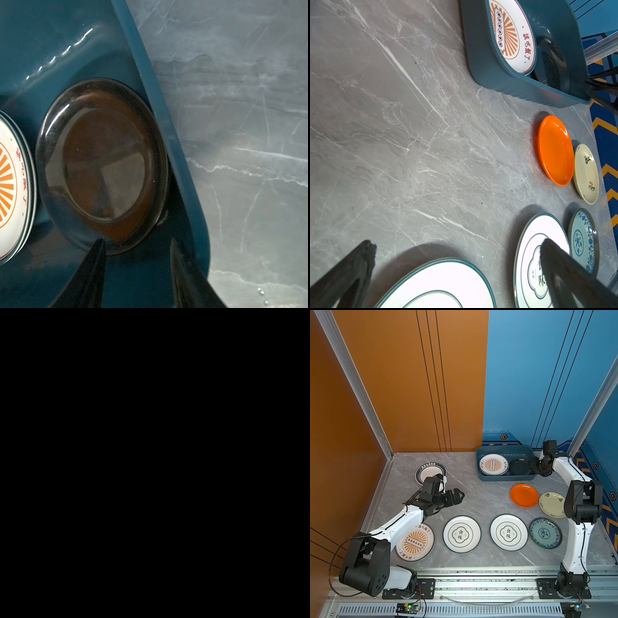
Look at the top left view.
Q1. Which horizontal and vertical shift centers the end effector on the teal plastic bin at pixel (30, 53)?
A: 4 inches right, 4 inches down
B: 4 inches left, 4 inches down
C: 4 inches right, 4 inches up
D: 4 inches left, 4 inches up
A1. D

